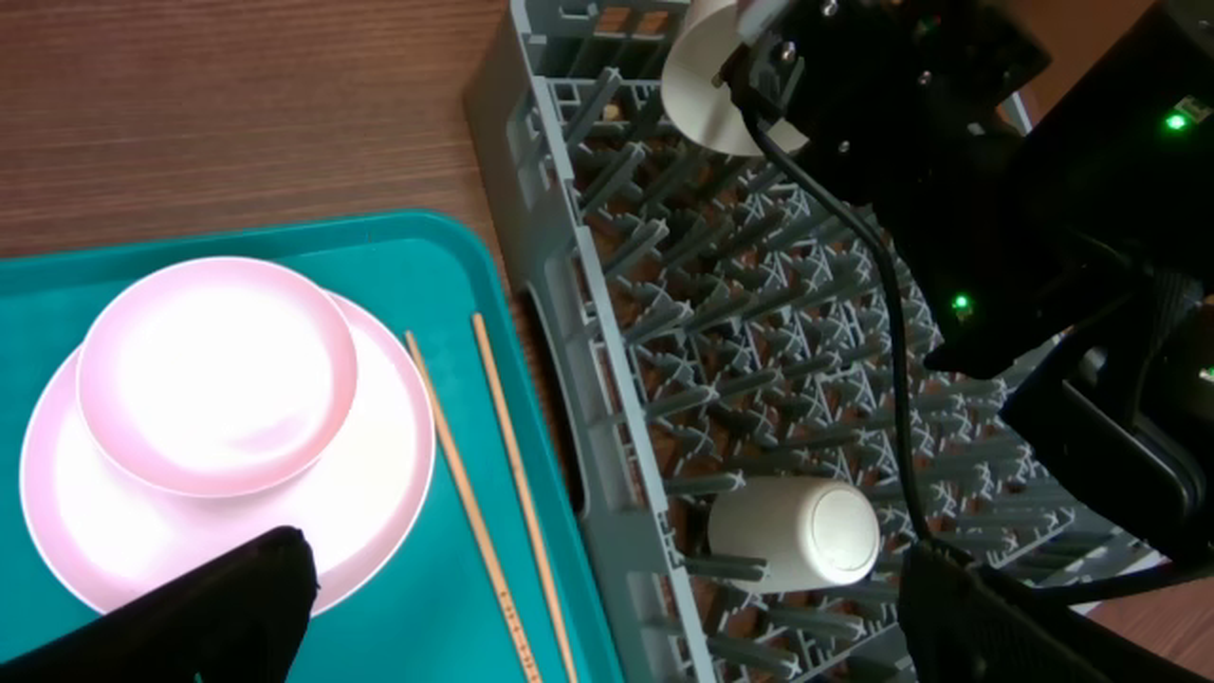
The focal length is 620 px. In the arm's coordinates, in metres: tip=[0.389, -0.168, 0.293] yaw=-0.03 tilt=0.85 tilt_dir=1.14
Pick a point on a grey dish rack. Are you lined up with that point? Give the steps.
Grey dish rack: at (697, 277)
Going straight down, the gripper lands at: (396, 543)
Gap right in the picture ~ 0.197 m
Gap up in the picture ~ 0.194 m
Picture right, in the arm's axes = (cos(yaw), sin(yaw)) = (cos(-0.03), sin(-0.03)) = (1.000, -0.030)
Picture up, in the arm's axes = (-sin(yaw), cos(yaw)) = (0.030, 1.000)
Move = gap right * picture right + gap up * picture up = 0.197 * (1.000, -0.030) + 0.194 * (0.030, 1.000) = (0.203, 0.188) m
Goal = tip + move = (0.389, -0.168) + (0.203, 0.188) = (0.592, 0.020) m
Distance to move = sqrt(0.203**2 + 0.188**2) = 0.277 m
Lined up (within 0.02 m)? 0.277 >= 0.02, so no
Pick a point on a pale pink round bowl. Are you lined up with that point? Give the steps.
Pale pink round bowl: at (217, 372)
Going straight down, the gripper lands at: (396, 543)
Gap right in the picture ~ -0.103 m
Gap up in the picture ~ 0.087 m
Picture right, in the arm's axes = (cos(yaw), sin(yaw)) = (cos(-0.03), sin(-0.03)) = (1.000, -0.030)
Picture up, in the arm's axes = (-sin(yaw), cos(yaw)) = (0.030, 1.000)
Move = gap right * picture right + gap up * picture up = -0.103 * (1.000, -0.030) + 0.087 * (0.030, 1.000) = (-0.100, 0.090) m
Goal = tip + move = (0.389, -0.168) + (-0.100, 0.090) = (0.289, -0.078) m
Distance to move = sqrt((-0.100)**2 + 0.090**2) = 0.135 m
Lined up (within 0.02 m)? 0.135 >= 0.02, so no
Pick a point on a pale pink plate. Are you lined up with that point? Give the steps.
Pale pink plate: at (124, 534)
Going straight down, the gripper lands at: (396, 543)
Gap right in the picture ~ -0.128 m
Gap up in the picture ~ 0.002 m
Picture right, in the arm's axes = (cos(yaw), sin(yaw)) = (cos(-0.03), sin(-0.03)) = (1.000, -0.030)
Picture up, in the arm's axes = (-sin(yaw), cos(yaw)) = (0.030, 1.000)
Move = gap right * picture right + gap up * picture up = -0.128 * (1.000, -0.030) + 0.002 * (0.030, 1.000) = (-0.128, 0.006) m
Goal = tip + move = (0.389, -0.168) + (-0.128, 0.006) = (0.261, -0.162) m
Distance to move = sqrt((-0.128)**2 + 0.006**2) = 0.128 m
Lined up (within 0.02 m)? 0.128 >= 0.02, so no
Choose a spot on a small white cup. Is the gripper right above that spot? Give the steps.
Small white cup: at (793, 520)
Going straight down, the gripper lands at: (396, 543)
Gap right in the picture ~ 0.200 m
Gap up in the picture ~ 0.014 m
Picture right, in the arm's axes = (cos(yaw), sin(yaw)) = (cos(-0.03), sin(-0.03)) = (1.000, -0.030)
Picture up, in the arm's axes = (-sin(yaw), cos(yaw)) = (0.030, 1.000)
Move = gap right * picture right + gap up * picture up = 0.200 * (1.000, -0.030) + 0.014 * (0.030, 1.000) = (0.200, 0.008) m
Goal = tip + move = (0.389, -0.168) + (0.200, 0.008) = (0.589, -0.160) m
Distance to move = sqrt(0.200**2 + 0.008**2) = 0.200 m
Lined up (within 0.02 m)? 0.200 >= 0.02, so no
